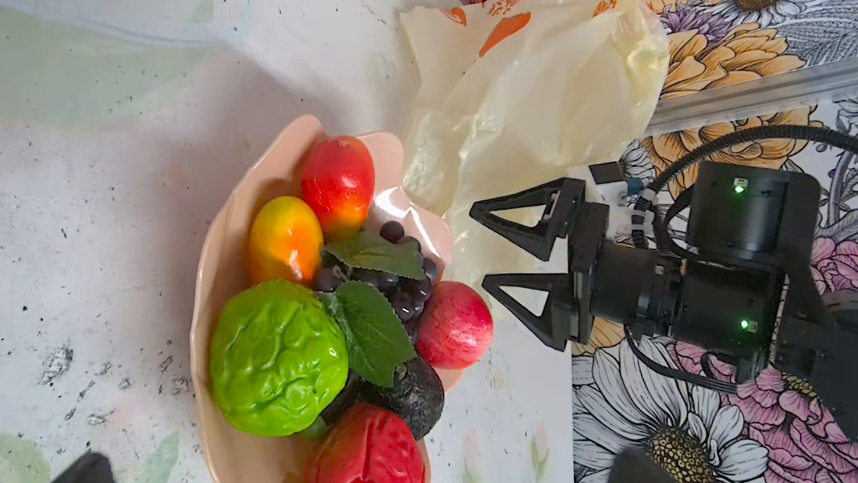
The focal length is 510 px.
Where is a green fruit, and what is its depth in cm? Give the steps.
Position in the image: (279, 349)
Opposite edges: (228, 301), (316, 417)
Apparent size = √((316 − 228)² + (417 − 301)²) = 146 px
Physical size ≈ 7.1 cm
Depth = focal length × physical size / apparent size = 510 × 7.1 / 146 = 24.8 cm
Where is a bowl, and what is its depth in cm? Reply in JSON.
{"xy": [258, 466], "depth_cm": 28.3}
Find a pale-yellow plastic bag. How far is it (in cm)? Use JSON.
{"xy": [507, 95], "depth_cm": 44.0}
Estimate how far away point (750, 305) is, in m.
0.342
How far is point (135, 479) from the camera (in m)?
0.275
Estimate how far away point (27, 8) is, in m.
0.264
